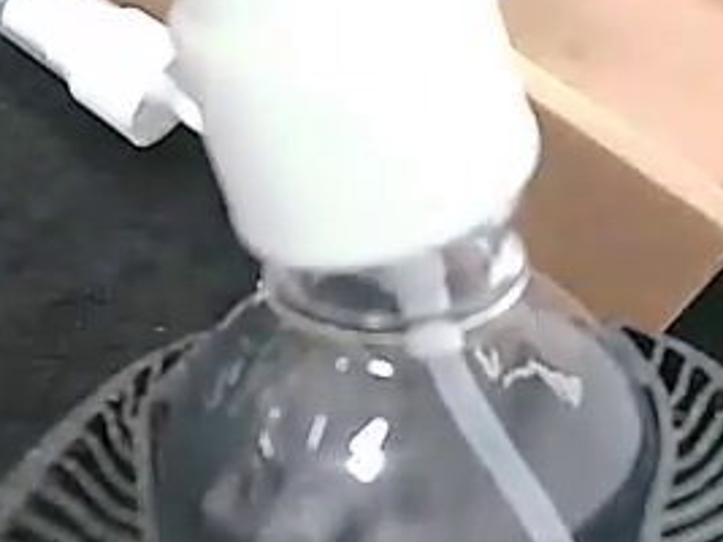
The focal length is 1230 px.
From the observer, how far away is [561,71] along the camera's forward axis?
0.28 meters

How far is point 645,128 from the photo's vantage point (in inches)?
10.91

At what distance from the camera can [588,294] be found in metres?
0.23

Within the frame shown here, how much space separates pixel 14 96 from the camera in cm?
24.4

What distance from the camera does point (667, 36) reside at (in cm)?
29.6

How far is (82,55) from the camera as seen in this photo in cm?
23.6

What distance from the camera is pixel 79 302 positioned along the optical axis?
22.5 cm

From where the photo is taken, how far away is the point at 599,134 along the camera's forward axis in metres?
0.21

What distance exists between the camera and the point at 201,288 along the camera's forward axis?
0.23 m
